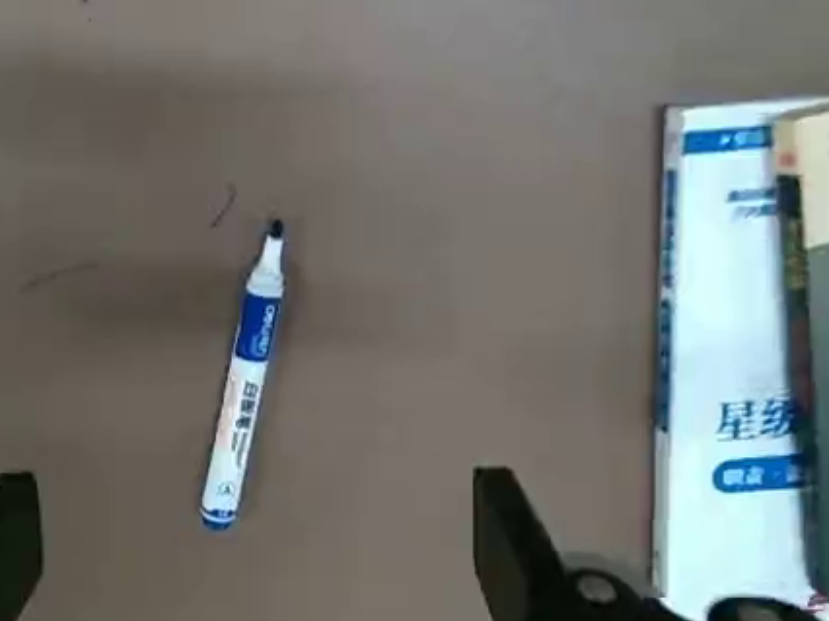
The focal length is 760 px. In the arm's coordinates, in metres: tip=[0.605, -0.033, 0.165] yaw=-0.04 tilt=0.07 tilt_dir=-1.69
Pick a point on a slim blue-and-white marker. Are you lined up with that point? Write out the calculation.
Slim blue-and-white marker: at (265, 287)
Where the gripper would land: (285, 278)
Offset right in the image ≈ -0.008 m
Offset up in the image ≈ -0.003 m
Image right, in the arm's axes = (cos(yaw), sin(yaw)) = (cos(-0.04), sin(-0.04)) = (0.999, -0.040)
Image up, in the arm's axes = (-sin(yaw), cos(yaw)) = (0.040, 0.999)
Move = offset right × image right + offset up × image up = -0.008 × (0.999, -0.040) + (-0.003) × (0.040, 0.999) = (-0.008, -0.003) m
Target = tip + move = (0.605, -0.033) + (-0.008, -0.003) = (0.597, -0.036) m
Length of the move = √((-0.008)² + (-0.003)²) = 0.009 m
Lined up (within 0.02 m)? 0.009 < 0.02, so yes
